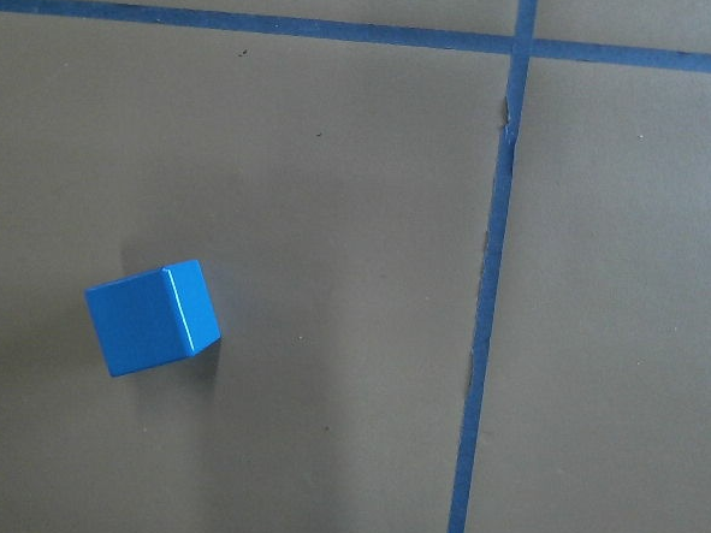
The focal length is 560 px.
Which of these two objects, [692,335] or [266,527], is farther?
[266,527]

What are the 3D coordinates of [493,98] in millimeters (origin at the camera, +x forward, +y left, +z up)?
(316, -78, 95)

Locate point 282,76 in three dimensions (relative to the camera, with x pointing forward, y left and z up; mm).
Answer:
(323, 43, 111)

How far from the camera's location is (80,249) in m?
0.341

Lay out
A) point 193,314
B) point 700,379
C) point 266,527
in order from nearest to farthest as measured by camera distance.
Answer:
point 193,314 → point 700,379 → point 266,527

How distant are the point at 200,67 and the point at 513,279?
0.726 ft

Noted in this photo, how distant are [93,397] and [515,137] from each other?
0.989 feet

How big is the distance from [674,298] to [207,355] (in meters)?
0.276

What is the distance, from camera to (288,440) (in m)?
0.341

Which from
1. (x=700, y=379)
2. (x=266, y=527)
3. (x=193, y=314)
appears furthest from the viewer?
(x=266, y=527)

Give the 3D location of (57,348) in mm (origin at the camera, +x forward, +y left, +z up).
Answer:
(348, 188, -51)

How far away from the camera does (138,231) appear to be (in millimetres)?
338

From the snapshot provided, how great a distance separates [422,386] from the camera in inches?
13.09

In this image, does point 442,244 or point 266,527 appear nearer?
point 442,244

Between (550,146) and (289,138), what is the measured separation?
0.491 ft

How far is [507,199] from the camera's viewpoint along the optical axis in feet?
1.051

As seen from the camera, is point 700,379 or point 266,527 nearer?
point 700,379

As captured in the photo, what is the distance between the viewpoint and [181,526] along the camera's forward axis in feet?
1.150

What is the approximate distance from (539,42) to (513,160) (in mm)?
66

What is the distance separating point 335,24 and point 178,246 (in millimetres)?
159

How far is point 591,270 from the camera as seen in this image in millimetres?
320

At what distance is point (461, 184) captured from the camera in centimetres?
32.1

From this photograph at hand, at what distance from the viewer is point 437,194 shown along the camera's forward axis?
0.323 m
